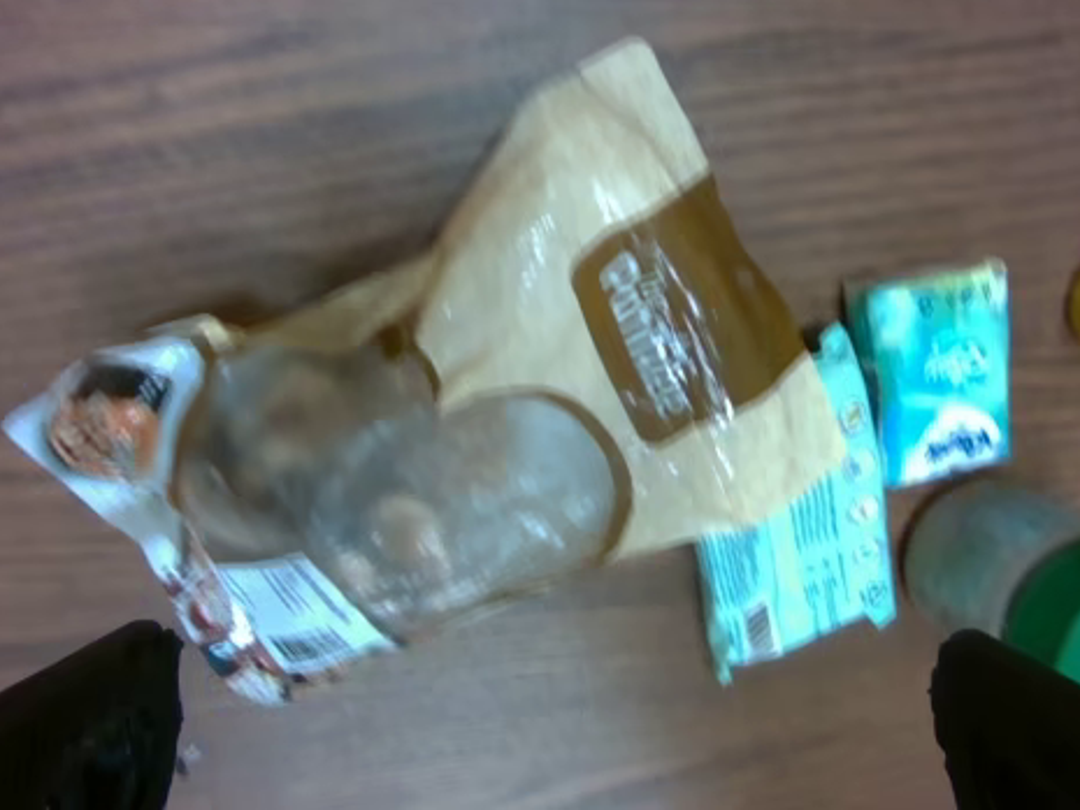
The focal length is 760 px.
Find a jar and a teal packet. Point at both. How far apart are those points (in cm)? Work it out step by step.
Jar: at (1023, 574), depth ≈ 25.2 cm
Teal packet: at (930, 321), depth ≈ 25.3 cm
Offset in the image plane ≈ 9.1 cm
Depth offset = 25.3 - 25.2 = 0.1 cm
Straight-line distance = sqrt(offset in the image plane^2 + depth offset^2) = sqrt(9.1^2 + 0.1^2) = 9.1 cm
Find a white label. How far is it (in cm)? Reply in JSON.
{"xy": [314, 632], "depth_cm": 23.4}
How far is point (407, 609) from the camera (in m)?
0.225
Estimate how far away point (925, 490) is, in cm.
30.2
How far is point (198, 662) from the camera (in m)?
0.266
